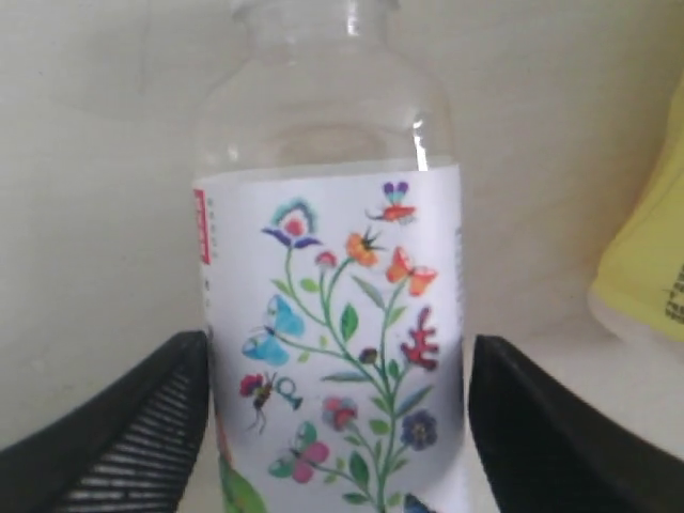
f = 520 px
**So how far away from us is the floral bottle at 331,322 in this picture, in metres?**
That's 0.109 metres.

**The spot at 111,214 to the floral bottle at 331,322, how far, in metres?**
Roughly 0.097 metres.

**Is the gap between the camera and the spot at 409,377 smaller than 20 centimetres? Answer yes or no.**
yes

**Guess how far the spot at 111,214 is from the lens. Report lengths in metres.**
Roughly 0.170 metres from the viewpoint.

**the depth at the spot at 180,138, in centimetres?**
Somewhere near 16.8 centimetres.

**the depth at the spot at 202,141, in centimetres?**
The depth is 16.9 centimetres.

